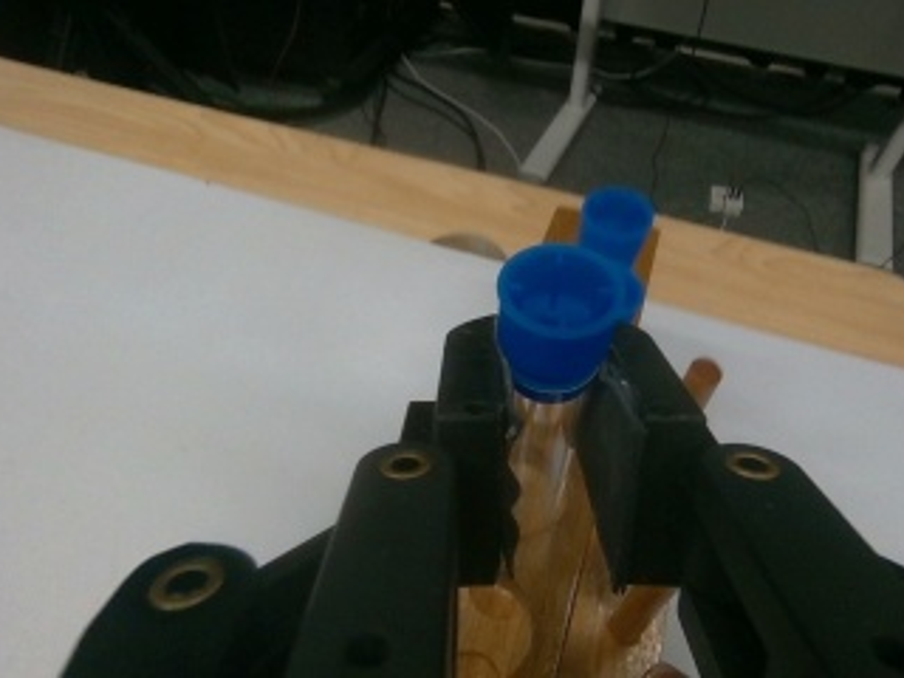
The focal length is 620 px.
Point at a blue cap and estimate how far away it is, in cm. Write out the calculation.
Position in the image: (563, 286)
Opposite edges: (562, 247), (562, 399)
Apparent size = 399 - 247 = 152 px
True size ≈ 2.1 cm
Distance = focal length * true size / apparent size = 620 * 2.1 / 152 = 8.6 cm
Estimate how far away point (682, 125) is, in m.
1.631
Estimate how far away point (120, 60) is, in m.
1.369
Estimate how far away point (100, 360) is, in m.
0.264
